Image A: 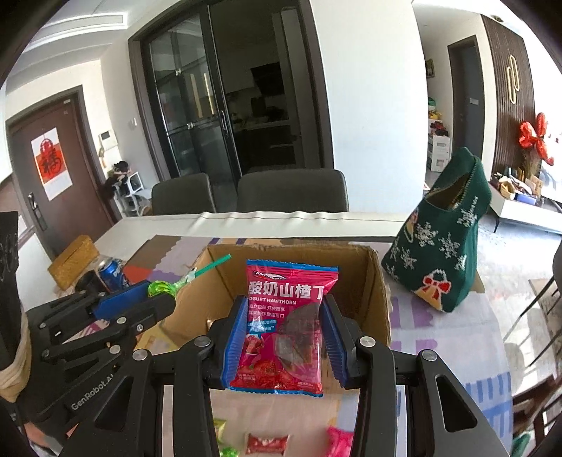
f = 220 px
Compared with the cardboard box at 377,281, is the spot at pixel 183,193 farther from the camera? Yes
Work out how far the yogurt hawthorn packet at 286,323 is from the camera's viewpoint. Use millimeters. 112 mm
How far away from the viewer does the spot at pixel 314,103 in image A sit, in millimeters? 1148 mm
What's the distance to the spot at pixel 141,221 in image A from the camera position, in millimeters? 851 mm
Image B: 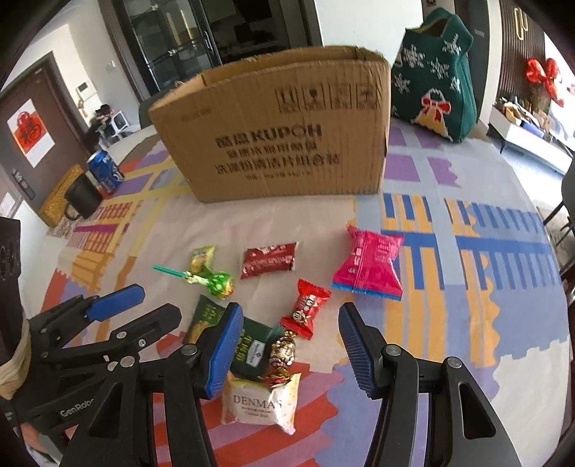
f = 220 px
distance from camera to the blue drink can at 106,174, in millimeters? 361 mm
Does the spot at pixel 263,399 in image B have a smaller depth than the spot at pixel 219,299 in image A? Yes
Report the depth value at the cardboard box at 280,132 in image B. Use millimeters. 181 mm
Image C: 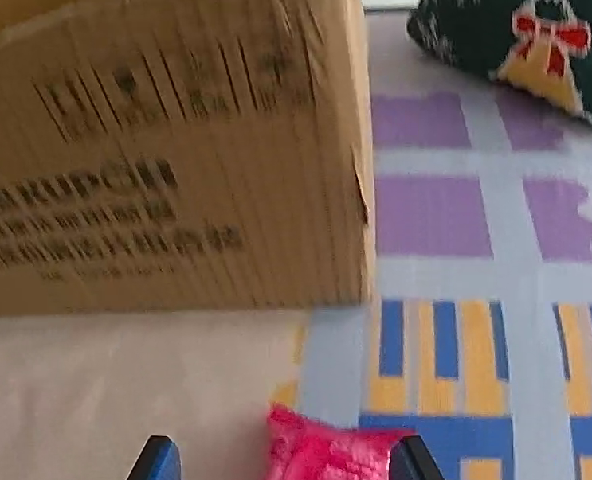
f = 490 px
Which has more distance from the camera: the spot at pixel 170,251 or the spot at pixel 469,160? The spot at pixel 469,160
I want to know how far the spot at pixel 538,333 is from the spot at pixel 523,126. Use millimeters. 157 mm
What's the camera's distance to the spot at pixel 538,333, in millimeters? 193 mm
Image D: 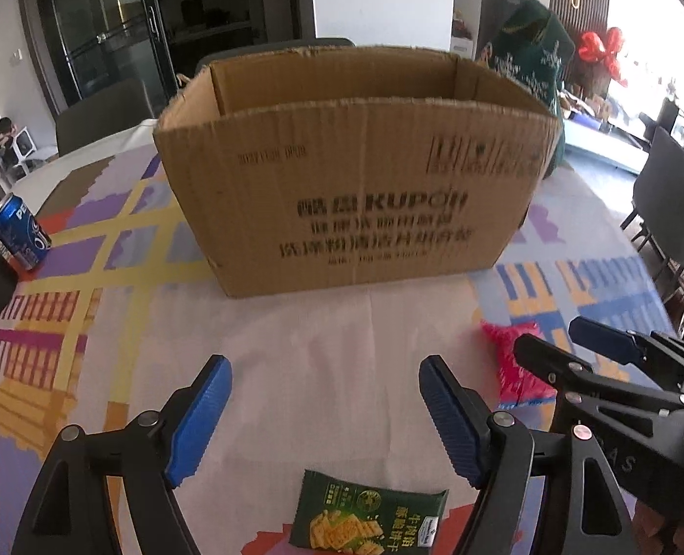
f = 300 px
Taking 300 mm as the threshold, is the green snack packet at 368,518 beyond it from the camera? No
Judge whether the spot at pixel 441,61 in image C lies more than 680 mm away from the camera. No
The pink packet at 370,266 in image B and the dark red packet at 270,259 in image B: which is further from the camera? The dark red packet
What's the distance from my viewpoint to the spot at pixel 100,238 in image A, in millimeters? 814 mm
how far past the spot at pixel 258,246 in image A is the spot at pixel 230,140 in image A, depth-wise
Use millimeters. 1164 mm
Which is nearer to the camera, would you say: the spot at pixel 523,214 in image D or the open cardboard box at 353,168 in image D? The open cardboard box at 353,168 in image D
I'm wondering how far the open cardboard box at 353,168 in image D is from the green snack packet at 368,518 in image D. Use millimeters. 193 mm
